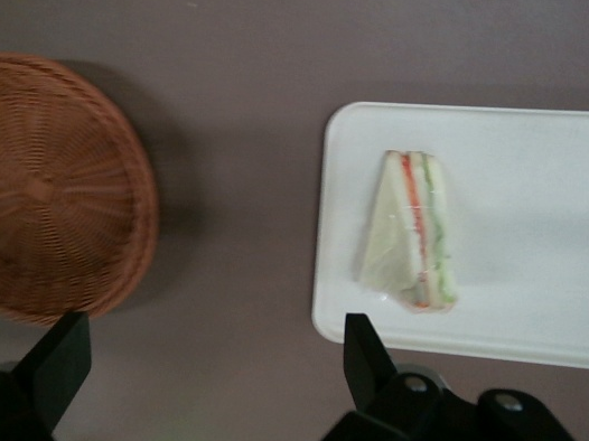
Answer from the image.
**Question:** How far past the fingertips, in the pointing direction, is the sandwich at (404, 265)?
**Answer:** 24.8cm

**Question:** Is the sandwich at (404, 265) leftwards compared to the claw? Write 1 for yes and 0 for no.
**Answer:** 0

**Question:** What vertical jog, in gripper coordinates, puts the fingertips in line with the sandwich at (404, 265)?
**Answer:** down by 7.4cm

